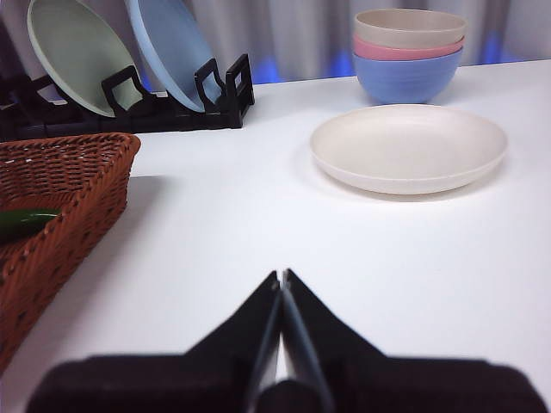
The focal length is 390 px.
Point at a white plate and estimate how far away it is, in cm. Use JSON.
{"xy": [410, 150], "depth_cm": 44.2}
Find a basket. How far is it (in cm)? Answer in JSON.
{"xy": [75, 175], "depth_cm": 41.2}
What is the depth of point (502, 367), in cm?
5.7
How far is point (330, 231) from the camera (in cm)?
33.5
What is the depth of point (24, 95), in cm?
62.7
